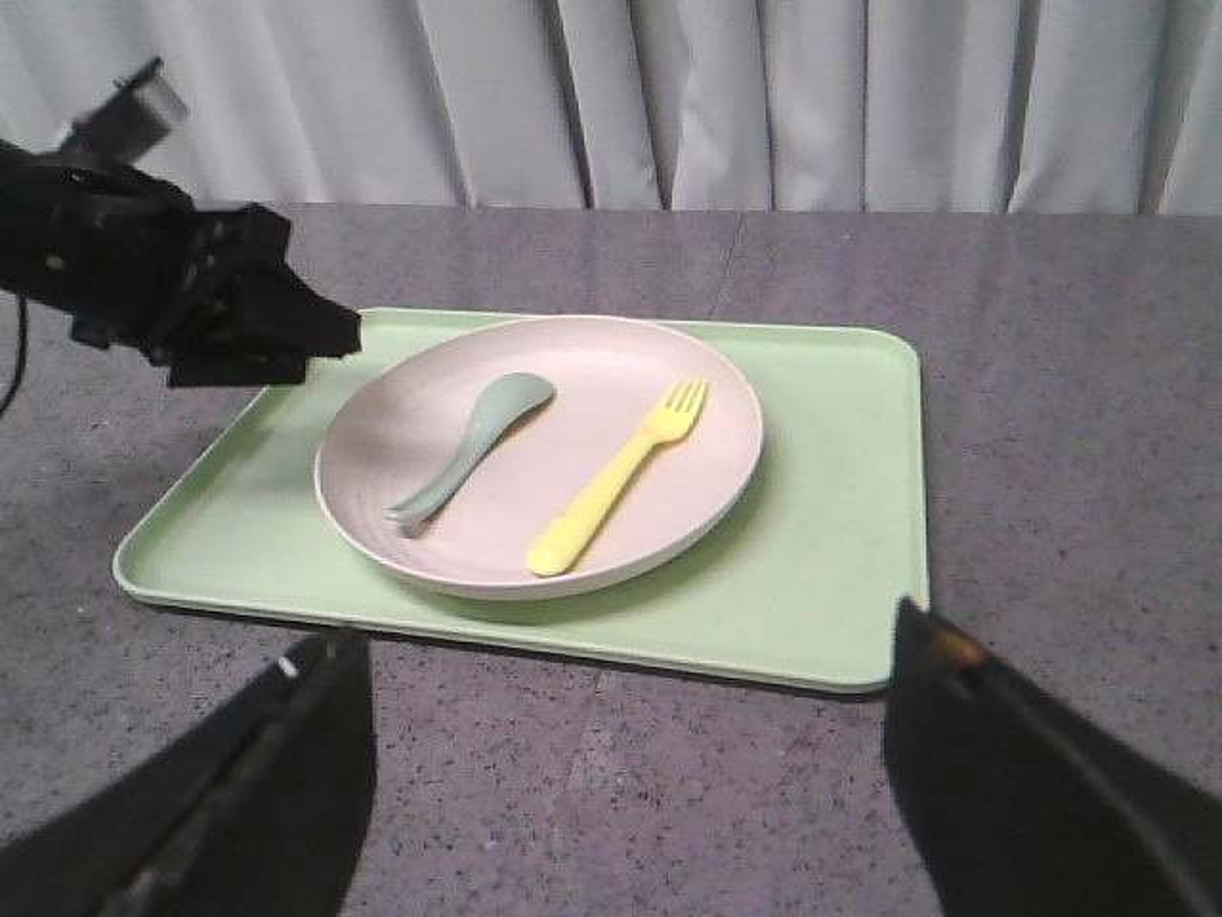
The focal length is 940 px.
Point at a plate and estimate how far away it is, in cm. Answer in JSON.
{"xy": [396, 430], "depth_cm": 51.9}
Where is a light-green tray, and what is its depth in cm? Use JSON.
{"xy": [787, 593], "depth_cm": 41.1}
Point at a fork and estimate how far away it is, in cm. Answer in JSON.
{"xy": [562, 543], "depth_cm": 43.5}
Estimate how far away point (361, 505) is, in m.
0.469
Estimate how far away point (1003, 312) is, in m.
0.591
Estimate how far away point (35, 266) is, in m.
0.376
